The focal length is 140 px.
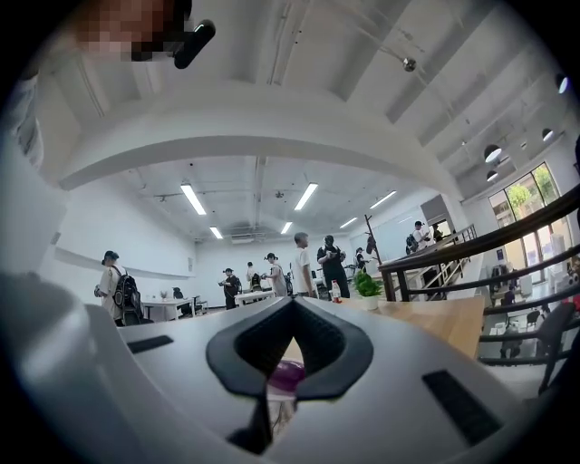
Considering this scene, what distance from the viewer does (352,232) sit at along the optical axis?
7.212 metres

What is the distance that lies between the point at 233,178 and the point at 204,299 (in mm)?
5815

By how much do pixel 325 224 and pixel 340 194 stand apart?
8.454ft

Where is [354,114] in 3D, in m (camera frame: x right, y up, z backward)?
(1.034, 1.923, -1.743)

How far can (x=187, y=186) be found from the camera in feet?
7.623

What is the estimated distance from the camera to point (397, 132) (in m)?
2.153

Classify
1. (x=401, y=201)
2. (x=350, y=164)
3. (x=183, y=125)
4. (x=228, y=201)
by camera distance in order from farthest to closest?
(x=401, y=201) → (x=228, y=201) → (x=350, y=164) → (x=183, y=125)

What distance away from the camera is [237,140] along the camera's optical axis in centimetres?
102.3

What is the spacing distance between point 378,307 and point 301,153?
1.509 m

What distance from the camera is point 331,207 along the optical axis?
639.7cm

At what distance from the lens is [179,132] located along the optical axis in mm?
840

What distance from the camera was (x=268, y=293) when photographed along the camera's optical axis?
3105mm

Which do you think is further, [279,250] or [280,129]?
[279,250]

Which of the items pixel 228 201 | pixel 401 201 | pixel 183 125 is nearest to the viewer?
pixel 183 125

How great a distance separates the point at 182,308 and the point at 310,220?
6.755 m

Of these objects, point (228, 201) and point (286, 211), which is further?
point (286, 211)

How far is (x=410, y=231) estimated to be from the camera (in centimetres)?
482.8

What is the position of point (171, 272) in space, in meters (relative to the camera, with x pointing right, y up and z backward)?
(-4.454, -1.534, -3.998)

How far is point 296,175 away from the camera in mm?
3985

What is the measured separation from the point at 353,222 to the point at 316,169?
4393mm

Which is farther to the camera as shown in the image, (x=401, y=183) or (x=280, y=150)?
(x=401, y=183)

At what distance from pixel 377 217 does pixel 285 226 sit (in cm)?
464.5

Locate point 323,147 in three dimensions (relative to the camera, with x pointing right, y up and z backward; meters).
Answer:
(0.314, 0.850, -1.249)
